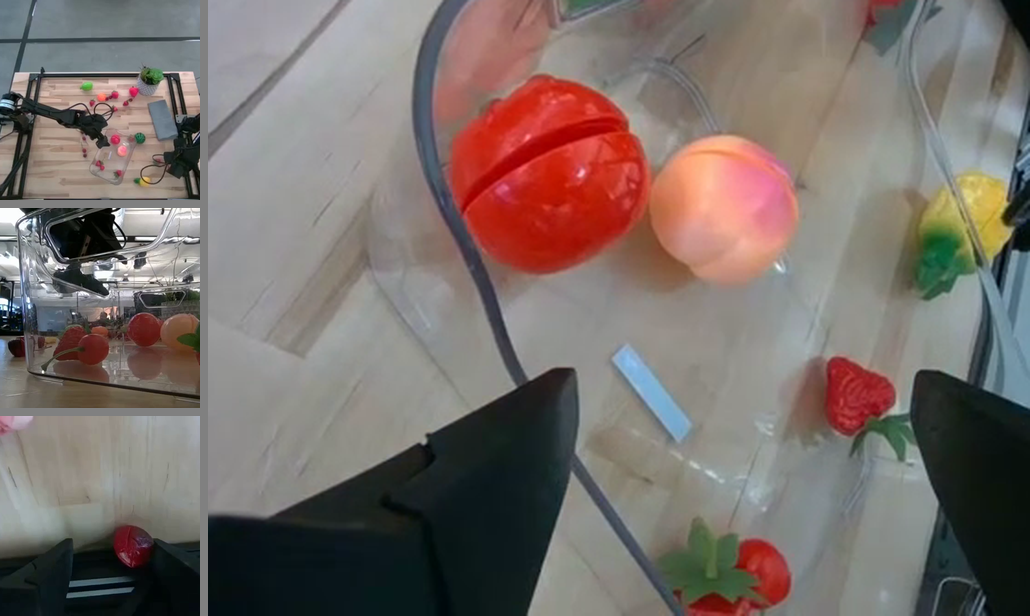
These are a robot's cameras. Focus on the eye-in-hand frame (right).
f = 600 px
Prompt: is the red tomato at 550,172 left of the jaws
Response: yes

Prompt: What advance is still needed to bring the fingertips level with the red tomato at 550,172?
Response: Approx. 2.2 in.

